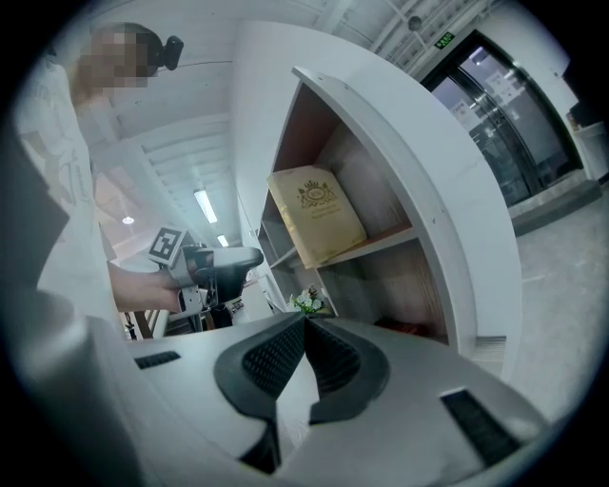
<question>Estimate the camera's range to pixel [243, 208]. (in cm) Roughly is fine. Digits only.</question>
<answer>207</answer>
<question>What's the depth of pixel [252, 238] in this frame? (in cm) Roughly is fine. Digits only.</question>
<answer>212</answer>
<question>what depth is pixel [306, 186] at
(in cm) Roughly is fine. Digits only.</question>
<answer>32</answer>
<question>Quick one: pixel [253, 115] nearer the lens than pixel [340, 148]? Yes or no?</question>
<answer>No.</answer>
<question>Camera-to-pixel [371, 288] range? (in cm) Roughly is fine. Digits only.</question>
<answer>38</answer>
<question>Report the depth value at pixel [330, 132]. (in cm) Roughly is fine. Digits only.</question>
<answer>30</answer>
